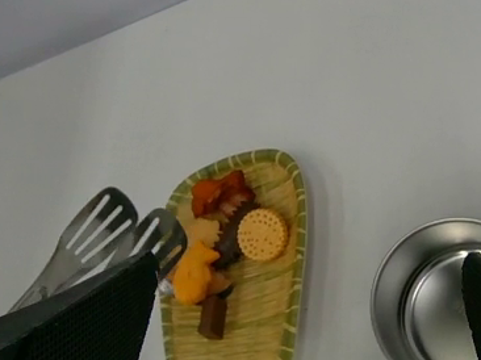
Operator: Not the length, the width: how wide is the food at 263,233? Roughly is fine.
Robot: about 2in
